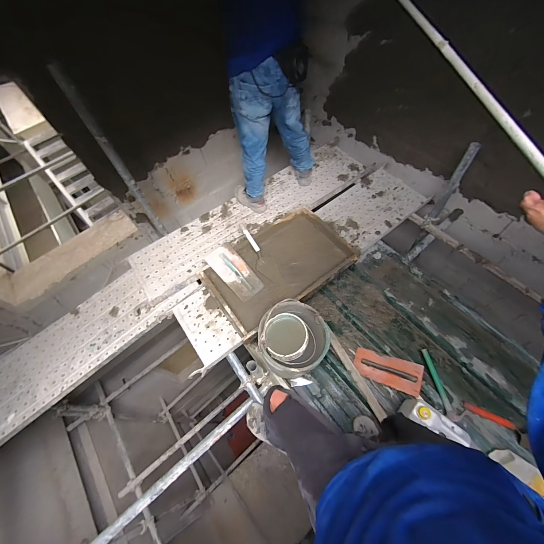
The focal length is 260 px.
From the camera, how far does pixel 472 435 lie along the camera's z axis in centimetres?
118.9

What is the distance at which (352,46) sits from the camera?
5.642ft

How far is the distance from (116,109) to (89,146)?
27.1 centimetres

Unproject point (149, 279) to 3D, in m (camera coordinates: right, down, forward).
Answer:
(-0.724, 0.046, 1.549)

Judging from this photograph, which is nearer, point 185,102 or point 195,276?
point 195,276

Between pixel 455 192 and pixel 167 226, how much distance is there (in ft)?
7.21

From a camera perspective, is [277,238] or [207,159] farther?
[207,159]

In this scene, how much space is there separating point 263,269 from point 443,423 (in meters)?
1.06

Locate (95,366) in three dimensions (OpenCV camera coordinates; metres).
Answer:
(-0.960, 0.511, 1.418)

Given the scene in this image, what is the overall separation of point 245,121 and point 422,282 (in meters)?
1.33

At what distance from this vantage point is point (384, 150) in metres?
2.03

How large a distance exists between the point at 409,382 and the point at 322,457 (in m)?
0.90

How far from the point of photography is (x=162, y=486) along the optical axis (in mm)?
1227

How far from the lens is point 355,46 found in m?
1.70

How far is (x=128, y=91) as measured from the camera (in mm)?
1545

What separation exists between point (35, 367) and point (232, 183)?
186.5 centimetres

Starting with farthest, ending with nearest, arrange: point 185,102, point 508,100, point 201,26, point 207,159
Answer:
point 207,159
point 185,102
point 201,26
point 508,100

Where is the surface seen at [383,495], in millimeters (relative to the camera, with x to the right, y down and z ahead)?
(159, 320, 373)

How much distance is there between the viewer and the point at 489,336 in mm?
1390

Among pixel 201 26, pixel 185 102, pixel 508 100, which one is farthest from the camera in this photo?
pixel 185 102

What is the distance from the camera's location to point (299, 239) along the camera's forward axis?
158.3cm

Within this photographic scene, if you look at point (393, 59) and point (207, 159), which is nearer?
point (393, 59)

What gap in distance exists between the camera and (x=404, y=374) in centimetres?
130.3
